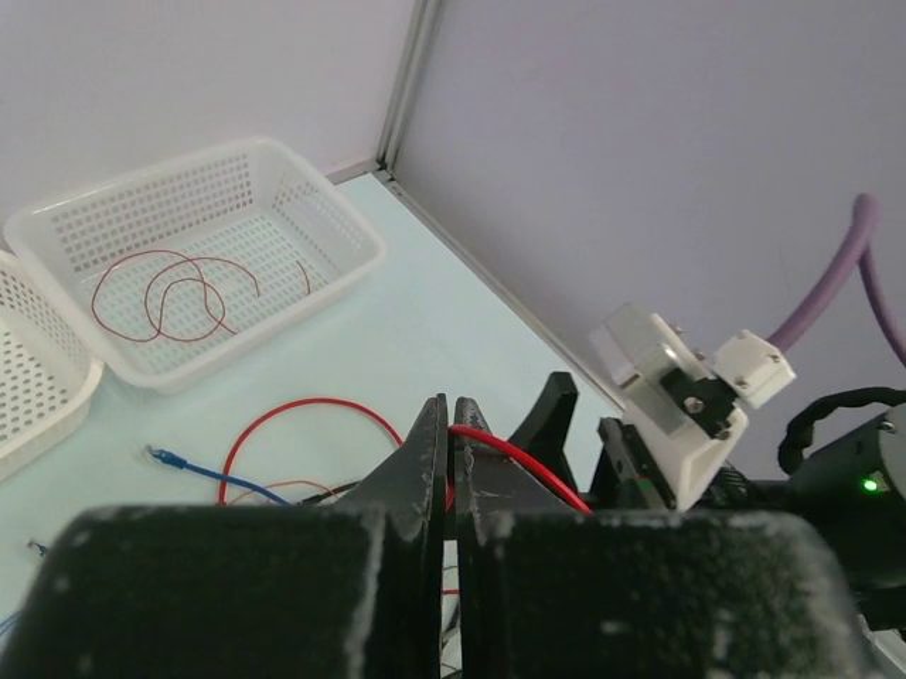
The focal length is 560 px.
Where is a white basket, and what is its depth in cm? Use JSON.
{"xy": [247, 204], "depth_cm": 79.3}
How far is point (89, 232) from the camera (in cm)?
63.7
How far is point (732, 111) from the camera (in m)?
0.607
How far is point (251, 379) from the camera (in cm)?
66.5
